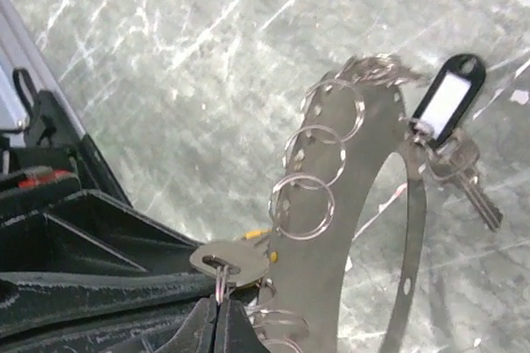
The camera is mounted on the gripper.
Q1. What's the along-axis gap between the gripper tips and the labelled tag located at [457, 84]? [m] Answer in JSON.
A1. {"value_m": 0.129}

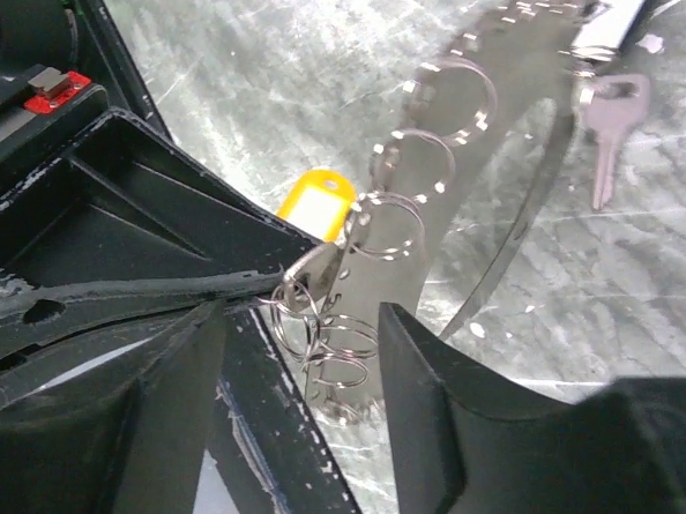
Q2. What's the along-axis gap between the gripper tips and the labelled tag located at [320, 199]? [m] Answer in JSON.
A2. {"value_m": 0.047}

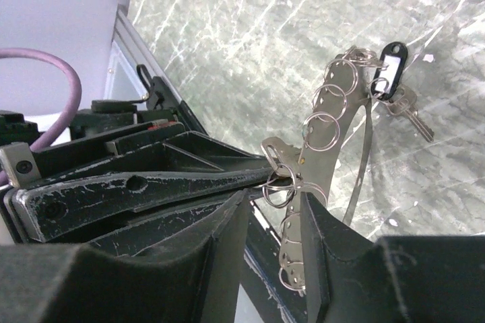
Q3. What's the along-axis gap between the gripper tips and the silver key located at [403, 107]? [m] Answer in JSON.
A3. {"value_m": 0.110}

